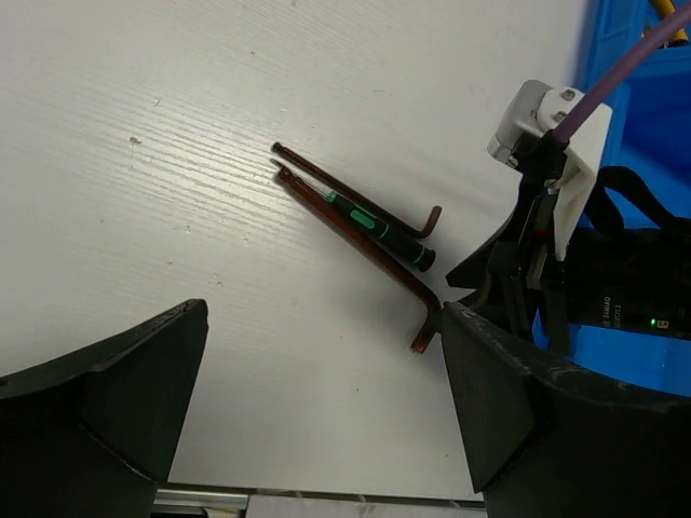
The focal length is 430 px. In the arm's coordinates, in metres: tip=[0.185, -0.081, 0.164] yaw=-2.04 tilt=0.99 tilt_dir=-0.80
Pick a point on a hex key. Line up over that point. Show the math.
Hex key: pixel (286, 153)
Where the gripper would land: (230, 293)
Gap right in the image: about 0.036 m
Gap up in the image: about 0.099 m
Image right, in the arm's axes = (cos(yaw), sin(yaw)) = (cos(-2.04), sin(-2.04)) = (-0.452, -0.892)
Image up, in the arm's axes = (-sin(yaw), cos(yaw)) = (0.892, -0.452)
Move = gap right * image right + gap up * image up = 0.036 * (-0.452, -0.892) + 0.099 * (0.892, -0.452) = (0.072, -0.077) m
Goal = tip + move = (0.185, -0.081) + (0.072, -0.077) = (0.257, -0.158) m
Distance to move = sqrt(0.072^2 + (-0.077)^2) = 0.105 m
Lined up before the move (within 0.02 m)? 0.105 >= 0.02, so no
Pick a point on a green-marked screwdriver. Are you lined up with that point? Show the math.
Green-marked screwdriver: pixel (394, 240)
Where the gripper would land: (230, 293)
Gap right in the image: about 0.118 m
Gap up in the image: about 0.040 m
Image right, in the arm's axes = (cos(yaw), sin(yaw)) = (cos(-2.04), sin(-2.04)) = (-0.452, -0.892)
Image up, in the arm's axes = (-sin(yaw), cos(yaw)) = (0.892, -0.452)
Move = gap right * image right + gap up * image up = 0.118 * (-0.452, -0.892) + 0.040 * (0.892, -0.452) = (-0.018, -0.123) m
Goal = tip + move = (0.185, -0.081) + (-0.018, -0.123) = (0.167, -0.204) m
Distance to move = sqrt((-0.018)^2 + (-0.123)^2) = 0.124 m
Lined up (within 0.02 m)? 0.124 >= 0.02, so no
